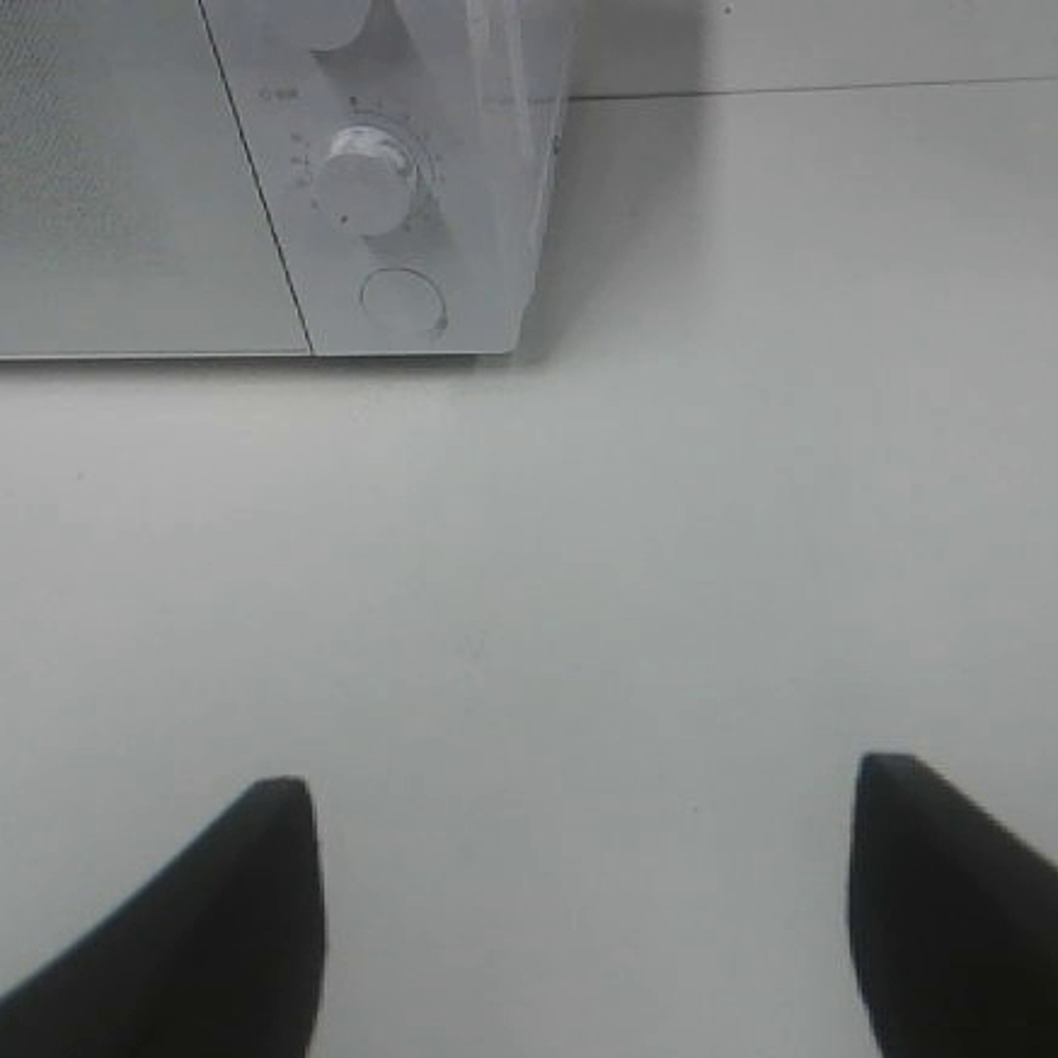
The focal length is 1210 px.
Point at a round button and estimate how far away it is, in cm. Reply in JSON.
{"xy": [371, 180], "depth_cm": 43.8}
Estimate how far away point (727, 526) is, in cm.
47.4
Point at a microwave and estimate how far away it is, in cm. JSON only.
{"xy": [32, 180], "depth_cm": 47.0}
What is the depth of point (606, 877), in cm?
38.3
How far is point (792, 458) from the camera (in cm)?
49.6
